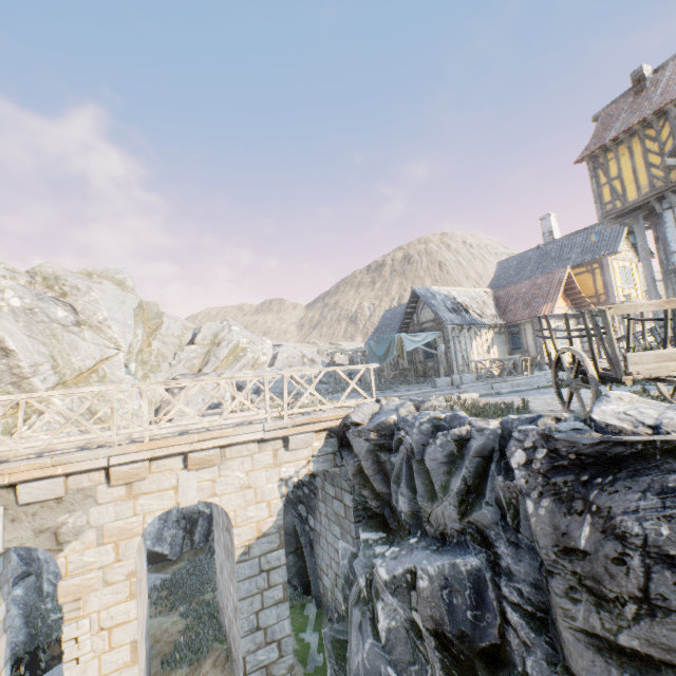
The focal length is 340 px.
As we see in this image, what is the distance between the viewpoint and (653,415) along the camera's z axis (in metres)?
3.67

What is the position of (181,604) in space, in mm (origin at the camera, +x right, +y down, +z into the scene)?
(-5765, 9802, 12422)

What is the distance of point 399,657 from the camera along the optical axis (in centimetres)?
533

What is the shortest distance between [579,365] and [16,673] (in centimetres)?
1900

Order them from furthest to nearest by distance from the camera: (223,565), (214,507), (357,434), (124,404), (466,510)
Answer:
(124,404) → (214,507) → (223,565) → (357,434) → (466,510)

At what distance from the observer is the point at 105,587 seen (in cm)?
637

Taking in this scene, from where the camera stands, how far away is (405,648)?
5.29 metres

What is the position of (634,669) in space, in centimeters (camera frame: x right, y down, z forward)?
(269, 301, 307)

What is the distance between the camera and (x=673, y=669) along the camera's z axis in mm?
2924

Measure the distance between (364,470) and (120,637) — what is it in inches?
218

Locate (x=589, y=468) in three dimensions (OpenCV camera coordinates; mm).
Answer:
(2743, 1420, 3680)

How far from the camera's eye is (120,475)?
6.55 meters

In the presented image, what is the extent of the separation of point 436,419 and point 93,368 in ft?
76.9

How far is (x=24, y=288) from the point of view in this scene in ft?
69.9

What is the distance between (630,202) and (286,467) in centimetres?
1741

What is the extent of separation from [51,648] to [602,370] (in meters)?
19.5

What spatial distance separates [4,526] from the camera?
587 centimetres

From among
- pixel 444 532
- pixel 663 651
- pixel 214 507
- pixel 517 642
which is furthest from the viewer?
pixel 214 507

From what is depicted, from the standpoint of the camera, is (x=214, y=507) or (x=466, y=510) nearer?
(x=466, y=510)

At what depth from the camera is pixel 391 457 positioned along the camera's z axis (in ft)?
23.3

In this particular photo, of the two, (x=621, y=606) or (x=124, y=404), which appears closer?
(x=621, y=606)

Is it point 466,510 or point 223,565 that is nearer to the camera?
point 466,510

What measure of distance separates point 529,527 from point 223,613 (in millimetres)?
9533
